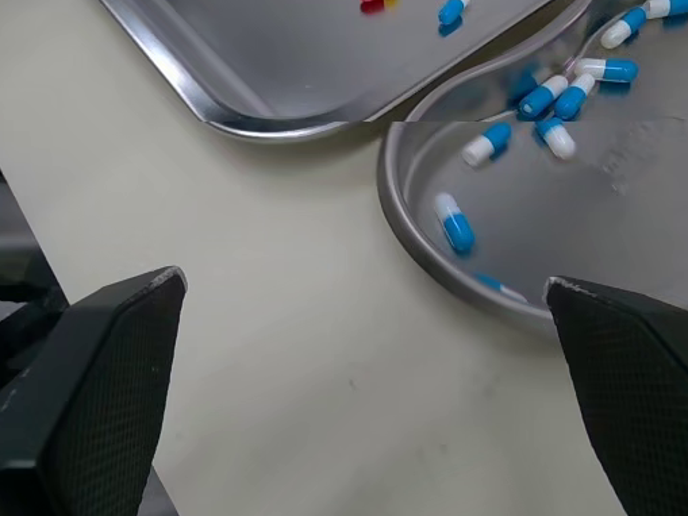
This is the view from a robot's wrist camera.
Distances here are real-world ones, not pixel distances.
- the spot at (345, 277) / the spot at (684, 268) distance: 10.3 centimetres
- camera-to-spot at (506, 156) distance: 18.7 centimetres
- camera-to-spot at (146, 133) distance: 22.2 centimetres
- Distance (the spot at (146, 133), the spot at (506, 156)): 14.7 centimetres
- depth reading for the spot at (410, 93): 17.6 centimetres
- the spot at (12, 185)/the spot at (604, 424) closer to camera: the spot at (604, 424)
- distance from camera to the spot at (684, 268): 16.0 centimetres
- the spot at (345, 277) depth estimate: 17.6 centimetres
